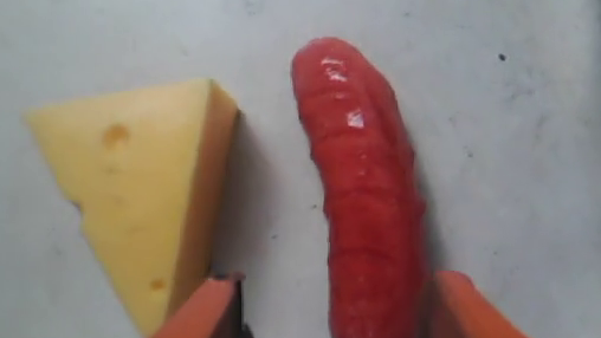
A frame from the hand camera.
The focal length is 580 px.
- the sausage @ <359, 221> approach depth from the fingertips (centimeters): 3.6
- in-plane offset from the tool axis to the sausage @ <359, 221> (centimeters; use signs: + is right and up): [+0.6, +0.3]
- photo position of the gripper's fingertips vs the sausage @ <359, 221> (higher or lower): lower
